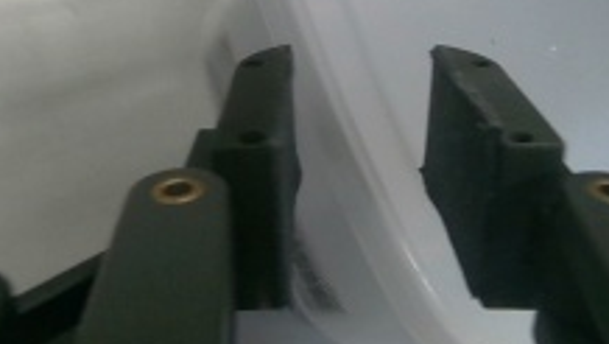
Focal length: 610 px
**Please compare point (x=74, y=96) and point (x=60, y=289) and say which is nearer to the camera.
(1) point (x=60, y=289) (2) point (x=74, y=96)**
1

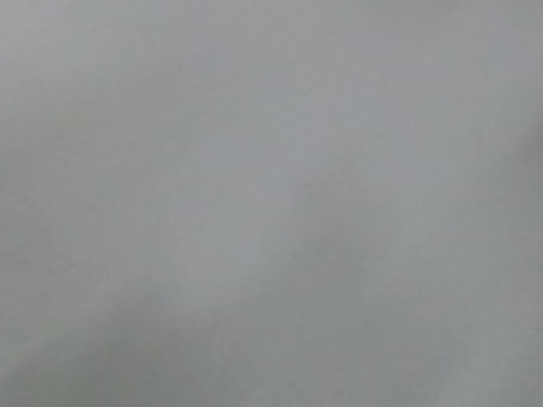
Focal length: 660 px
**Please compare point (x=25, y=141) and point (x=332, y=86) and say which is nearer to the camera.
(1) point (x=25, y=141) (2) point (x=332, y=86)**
1

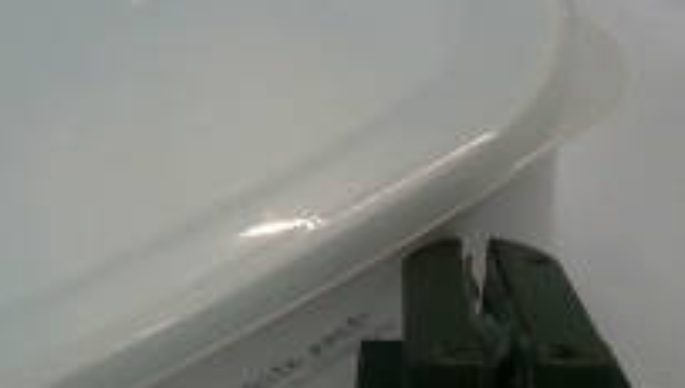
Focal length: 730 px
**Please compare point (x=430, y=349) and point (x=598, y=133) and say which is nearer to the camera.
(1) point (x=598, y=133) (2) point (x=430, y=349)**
2

